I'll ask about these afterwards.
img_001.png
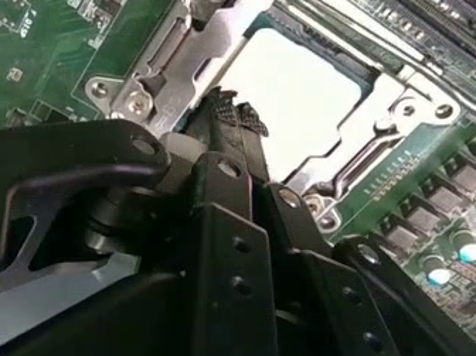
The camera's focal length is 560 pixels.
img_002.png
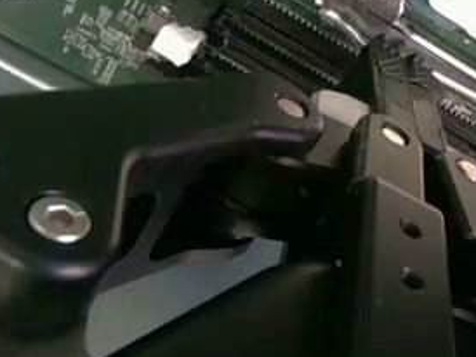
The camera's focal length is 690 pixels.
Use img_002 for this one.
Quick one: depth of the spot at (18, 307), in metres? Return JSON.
{"estimate_m": 0.07}
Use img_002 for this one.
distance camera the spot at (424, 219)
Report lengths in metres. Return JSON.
{"estimate_m": 0.09}
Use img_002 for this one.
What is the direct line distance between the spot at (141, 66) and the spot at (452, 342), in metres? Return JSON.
{"estimate_m": 0.10}
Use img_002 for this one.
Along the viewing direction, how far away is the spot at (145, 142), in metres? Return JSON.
{"estimate_m": 0.09}
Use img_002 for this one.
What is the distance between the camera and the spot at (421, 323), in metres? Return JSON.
{"estimate_m": 0.08}
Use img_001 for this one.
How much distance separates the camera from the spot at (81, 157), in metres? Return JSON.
{"estimate_m": 0.10}
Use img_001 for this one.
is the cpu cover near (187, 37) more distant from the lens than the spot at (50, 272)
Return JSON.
{"estimate": true}
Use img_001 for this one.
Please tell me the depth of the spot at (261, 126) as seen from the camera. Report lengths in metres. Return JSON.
{"estimate_m": 0.17}
